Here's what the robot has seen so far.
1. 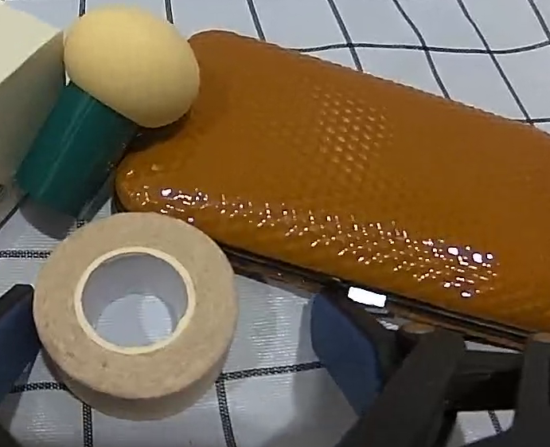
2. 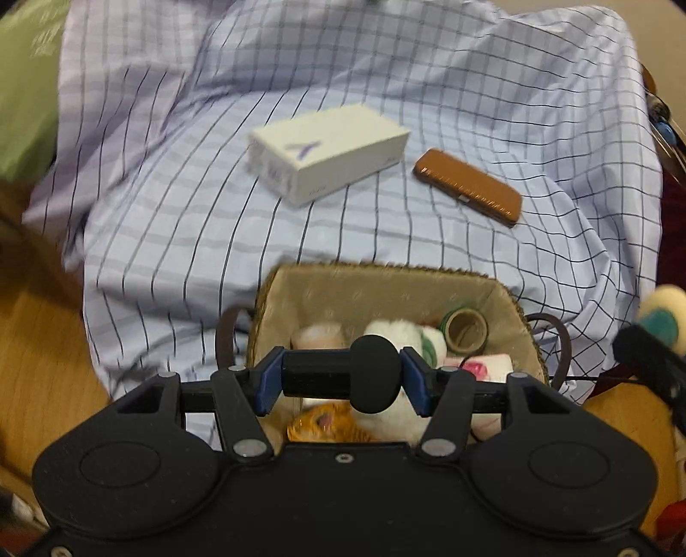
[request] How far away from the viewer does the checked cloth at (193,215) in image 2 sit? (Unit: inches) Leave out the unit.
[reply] 11.9
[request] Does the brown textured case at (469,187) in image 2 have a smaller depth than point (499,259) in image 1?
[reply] No
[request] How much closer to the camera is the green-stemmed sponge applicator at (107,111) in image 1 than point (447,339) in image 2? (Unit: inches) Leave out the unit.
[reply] 5.7
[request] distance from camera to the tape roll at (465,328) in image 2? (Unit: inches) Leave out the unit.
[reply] 11.8
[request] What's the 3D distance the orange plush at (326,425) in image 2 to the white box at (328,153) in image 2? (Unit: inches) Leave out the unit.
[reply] 9.9
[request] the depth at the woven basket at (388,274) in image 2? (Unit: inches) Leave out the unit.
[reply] 11.4
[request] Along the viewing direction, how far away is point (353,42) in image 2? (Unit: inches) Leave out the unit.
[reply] 17.8
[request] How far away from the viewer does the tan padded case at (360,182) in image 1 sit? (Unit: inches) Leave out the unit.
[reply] 6.6
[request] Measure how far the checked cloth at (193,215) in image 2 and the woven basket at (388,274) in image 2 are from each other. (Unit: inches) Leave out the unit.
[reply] 8.2
